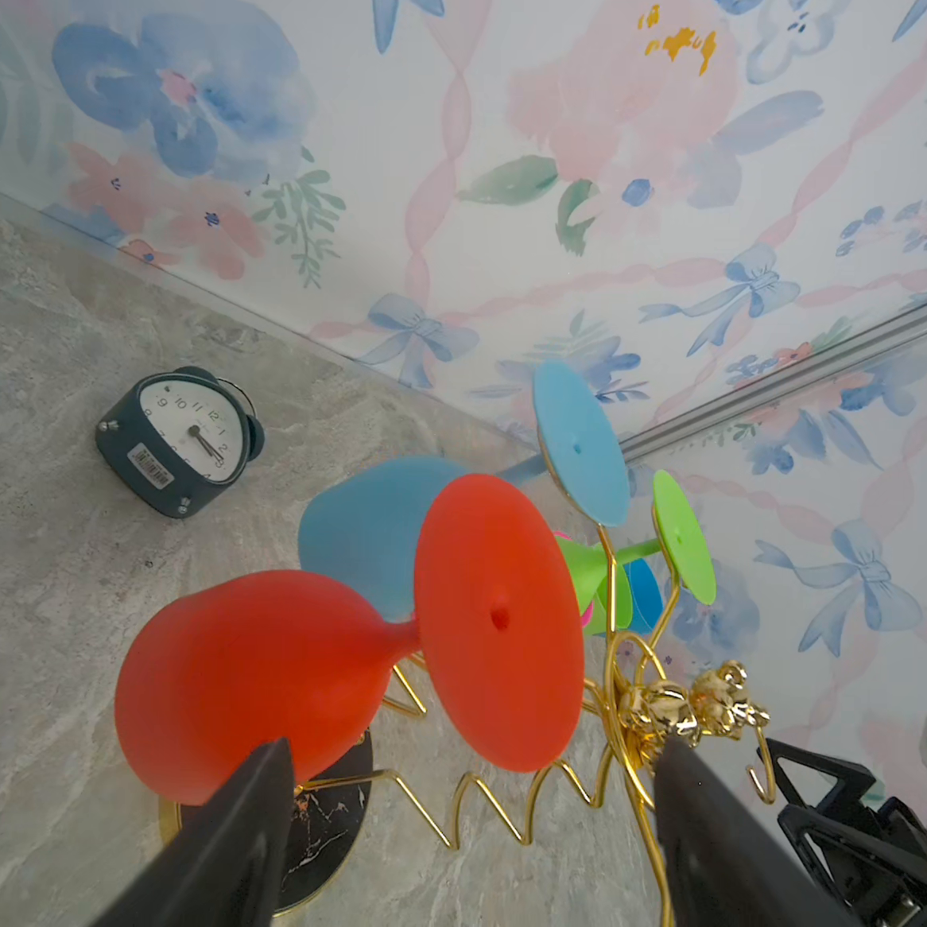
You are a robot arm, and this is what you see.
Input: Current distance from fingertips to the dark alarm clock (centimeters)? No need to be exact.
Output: 32 cm
